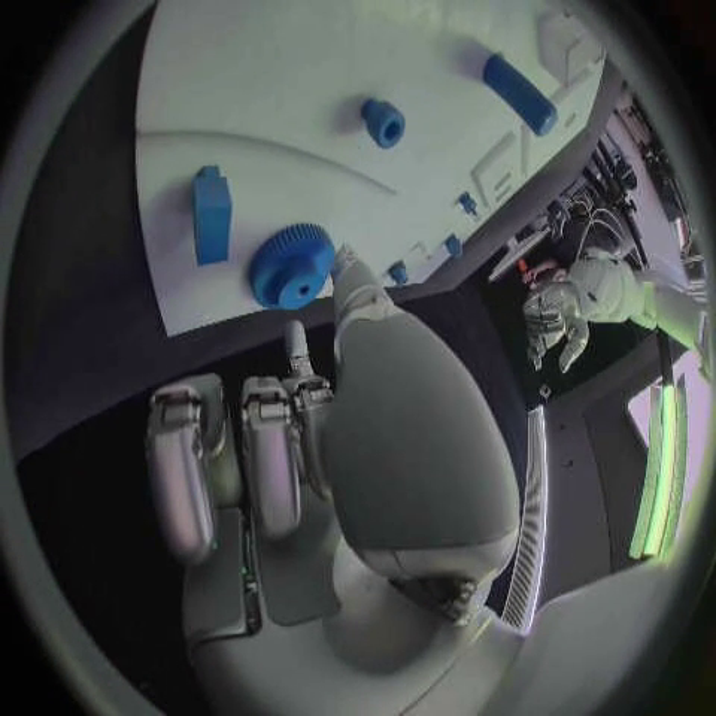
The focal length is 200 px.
Distance, the gear @ 291,267 to the blue block @ 214,214?
=> about 2.6 inches
Estimate the camera's range to the blue block @ 214,214.
=> about 2.0 inches
which one closer to camera, the gear @ 291,267 or point 242,211?
=> point 242,211
camera to point 230,321 longer than camera to point 276,220? Write 1 for yes and 0 for no.
=> 1
Next: point 249,224 or point 451,187, which is closer to the camera?
=> point 249,224
For my depth test, please say which of point 263,197 and point 422,309 is the farther object.
=> point 422,309
